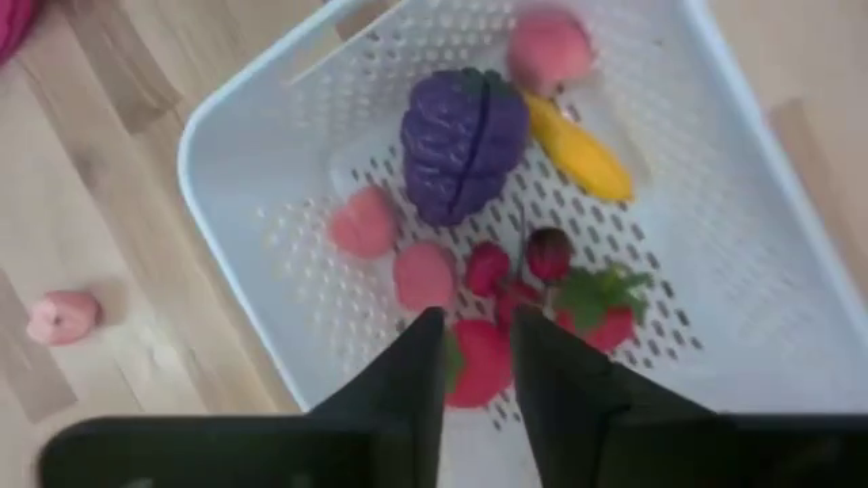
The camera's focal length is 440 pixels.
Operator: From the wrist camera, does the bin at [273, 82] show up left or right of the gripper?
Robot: left
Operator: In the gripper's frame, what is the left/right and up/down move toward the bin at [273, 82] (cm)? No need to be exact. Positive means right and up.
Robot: -6, 6
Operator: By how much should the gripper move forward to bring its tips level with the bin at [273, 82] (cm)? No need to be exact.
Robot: 5
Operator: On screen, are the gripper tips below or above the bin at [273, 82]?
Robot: below
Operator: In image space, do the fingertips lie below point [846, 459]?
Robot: no
